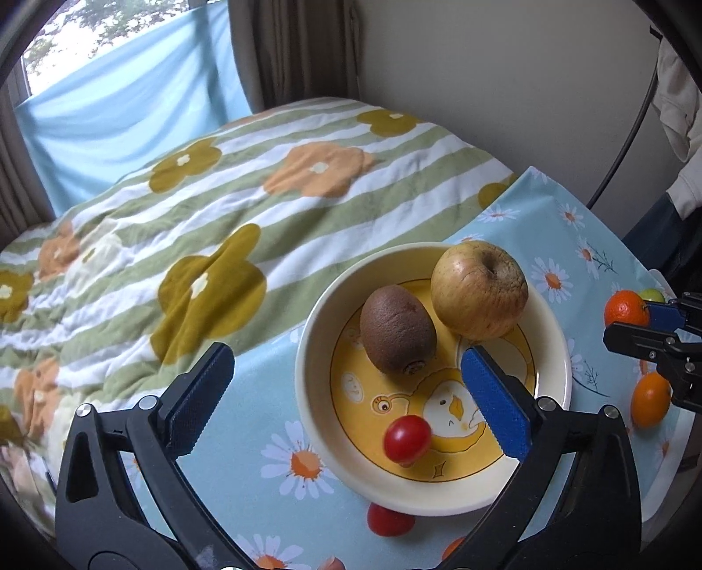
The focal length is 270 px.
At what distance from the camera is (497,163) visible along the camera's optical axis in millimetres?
629

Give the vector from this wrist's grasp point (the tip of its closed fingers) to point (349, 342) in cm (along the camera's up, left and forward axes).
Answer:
(-2.0, -0.1, 6.4)

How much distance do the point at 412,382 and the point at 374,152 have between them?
26.35 inches

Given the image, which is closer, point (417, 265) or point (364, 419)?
point (364, 419)

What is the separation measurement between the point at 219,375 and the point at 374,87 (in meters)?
1.361

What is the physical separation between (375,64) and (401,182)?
2.695ft

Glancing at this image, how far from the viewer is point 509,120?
68.4 centimetres

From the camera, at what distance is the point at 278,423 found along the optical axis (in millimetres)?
165

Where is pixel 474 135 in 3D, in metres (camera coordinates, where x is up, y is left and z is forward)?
(0.491, -0.466, 0.836)

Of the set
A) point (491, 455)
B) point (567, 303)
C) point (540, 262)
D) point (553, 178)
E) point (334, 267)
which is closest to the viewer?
point (491, 455)

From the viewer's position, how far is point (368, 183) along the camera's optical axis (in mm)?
620

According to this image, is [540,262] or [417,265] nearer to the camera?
[417,265]

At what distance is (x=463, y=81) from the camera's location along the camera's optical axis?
0.731 metres

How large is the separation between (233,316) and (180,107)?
1130mm

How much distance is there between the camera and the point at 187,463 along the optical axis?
13.7cm

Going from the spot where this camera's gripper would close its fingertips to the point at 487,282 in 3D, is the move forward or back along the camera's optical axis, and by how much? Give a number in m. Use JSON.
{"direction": "forward", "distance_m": 0.020}

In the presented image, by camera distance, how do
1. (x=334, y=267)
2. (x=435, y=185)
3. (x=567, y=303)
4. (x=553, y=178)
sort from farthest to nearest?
1. (x=553, y=178)
2. (x=435, y=185)
3. (x=334, y=267)
4. (x=567, y=303)

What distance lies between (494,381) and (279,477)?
0.509ft

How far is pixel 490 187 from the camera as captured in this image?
22.82 inches

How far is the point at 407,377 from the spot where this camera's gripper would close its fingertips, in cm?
7.7

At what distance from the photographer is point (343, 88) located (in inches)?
45.85

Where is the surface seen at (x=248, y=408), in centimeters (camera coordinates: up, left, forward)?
(-10.4, 7.4, 17.0)

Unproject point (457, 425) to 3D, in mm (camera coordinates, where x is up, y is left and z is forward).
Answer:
(-110, -75, 154)

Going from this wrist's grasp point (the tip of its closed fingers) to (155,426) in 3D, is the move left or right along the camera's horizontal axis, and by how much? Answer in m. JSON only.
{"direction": "left", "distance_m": 0.058}

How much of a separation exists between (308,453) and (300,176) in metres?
0.611

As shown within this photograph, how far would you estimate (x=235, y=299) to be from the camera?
424 mm
